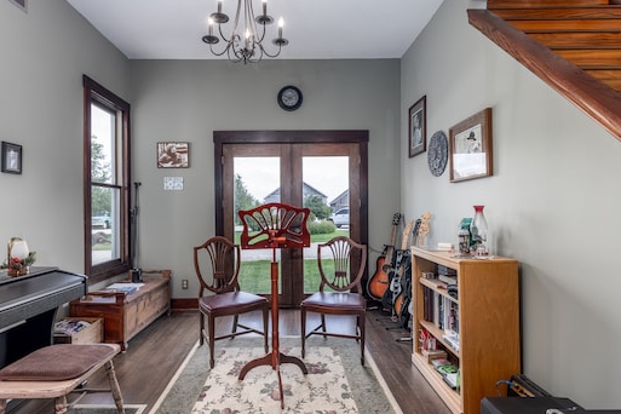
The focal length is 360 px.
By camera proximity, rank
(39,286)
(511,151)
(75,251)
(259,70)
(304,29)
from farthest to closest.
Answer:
1. (259,70)
2. (304,29)
3. (75,251)
4. (511,151)
5. (39,286)

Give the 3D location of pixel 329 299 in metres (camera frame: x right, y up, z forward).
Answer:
(0.15, -0.76, 2.96)

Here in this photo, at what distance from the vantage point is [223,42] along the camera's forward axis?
4091 millimetres

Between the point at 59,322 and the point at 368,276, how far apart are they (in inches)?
130

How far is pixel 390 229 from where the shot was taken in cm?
465

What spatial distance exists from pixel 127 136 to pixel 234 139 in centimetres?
129

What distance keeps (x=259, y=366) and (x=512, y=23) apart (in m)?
2.87

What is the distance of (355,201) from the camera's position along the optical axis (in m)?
4.67

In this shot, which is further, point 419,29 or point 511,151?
point 419,29

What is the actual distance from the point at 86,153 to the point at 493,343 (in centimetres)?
374

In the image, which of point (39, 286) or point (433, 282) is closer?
point (39, 286)

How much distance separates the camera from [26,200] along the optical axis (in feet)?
8.54

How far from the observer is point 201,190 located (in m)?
4.46

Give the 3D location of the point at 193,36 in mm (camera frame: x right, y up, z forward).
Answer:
(-1289, 1856, 3883)

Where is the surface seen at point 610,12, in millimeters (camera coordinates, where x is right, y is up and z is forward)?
(1704, 1108, 2211)

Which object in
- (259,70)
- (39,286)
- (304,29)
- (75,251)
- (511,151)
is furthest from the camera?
(259,70)

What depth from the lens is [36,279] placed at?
2.15 metres

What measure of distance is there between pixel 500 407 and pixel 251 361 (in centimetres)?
166

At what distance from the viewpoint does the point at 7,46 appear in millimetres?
2435

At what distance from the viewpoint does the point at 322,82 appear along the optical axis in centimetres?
463

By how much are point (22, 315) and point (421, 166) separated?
3.63m

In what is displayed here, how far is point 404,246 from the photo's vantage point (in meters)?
4.08
